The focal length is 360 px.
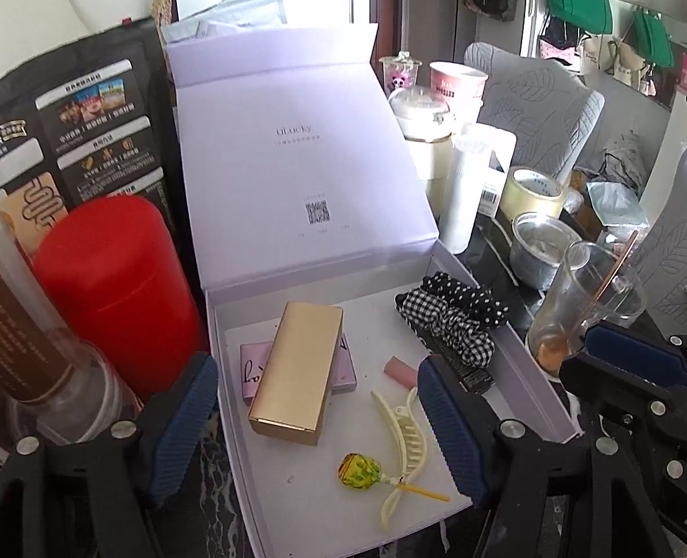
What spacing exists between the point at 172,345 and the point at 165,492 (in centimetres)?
18.1

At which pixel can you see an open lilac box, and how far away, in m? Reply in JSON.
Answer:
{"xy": [517, 376], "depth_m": 0.251}

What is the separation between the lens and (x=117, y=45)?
0.193 metres

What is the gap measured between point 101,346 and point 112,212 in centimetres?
8.8

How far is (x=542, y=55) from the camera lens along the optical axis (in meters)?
1.339

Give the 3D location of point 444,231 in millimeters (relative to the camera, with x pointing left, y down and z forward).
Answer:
(-116, -53, 392)

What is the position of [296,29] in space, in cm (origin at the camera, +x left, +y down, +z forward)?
(4.3, -25.3, 29.1)

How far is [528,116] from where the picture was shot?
605 mm

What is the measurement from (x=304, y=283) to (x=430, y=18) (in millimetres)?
3303

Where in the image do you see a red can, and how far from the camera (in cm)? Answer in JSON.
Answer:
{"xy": [114, 284], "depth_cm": 17.1}

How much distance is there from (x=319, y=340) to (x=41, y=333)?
7.01 inches

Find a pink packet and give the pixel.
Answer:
(253, 373)

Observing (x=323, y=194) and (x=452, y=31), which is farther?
(x=452, y=31)

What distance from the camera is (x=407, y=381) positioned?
10.83 inches

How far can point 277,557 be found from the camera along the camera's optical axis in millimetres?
180

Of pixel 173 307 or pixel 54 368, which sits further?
pixel 173 307

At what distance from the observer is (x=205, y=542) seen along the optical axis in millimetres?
183

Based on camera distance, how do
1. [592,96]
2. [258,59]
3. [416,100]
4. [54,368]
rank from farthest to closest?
[592,96] → [416,100] → [258,59] → [54,368]

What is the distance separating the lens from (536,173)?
1.553ft

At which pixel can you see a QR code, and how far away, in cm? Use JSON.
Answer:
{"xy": [317, 212], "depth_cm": 30.6}

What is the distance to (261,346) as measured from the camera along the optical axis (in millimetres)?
284
